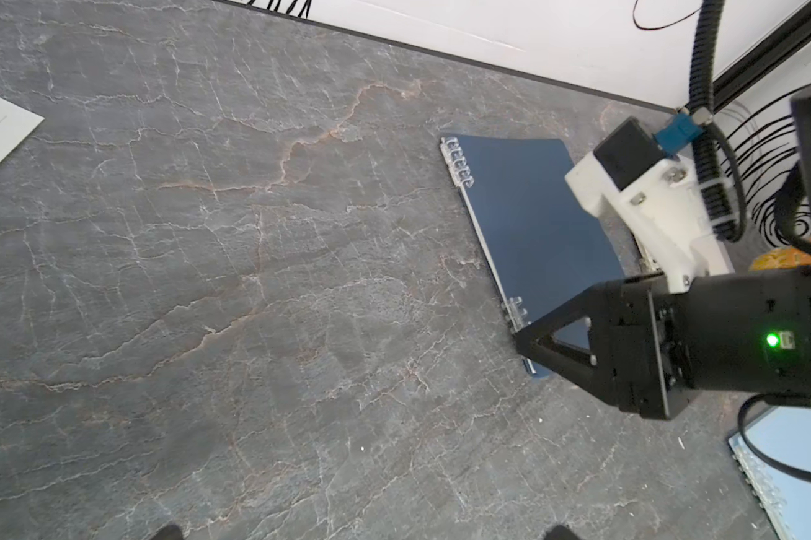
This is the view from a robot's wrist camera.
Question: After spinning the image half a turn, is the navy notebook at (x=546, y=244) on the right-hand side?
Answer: No

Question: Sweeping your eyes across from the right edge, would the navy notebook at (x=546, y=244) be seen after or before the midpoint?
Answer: Before

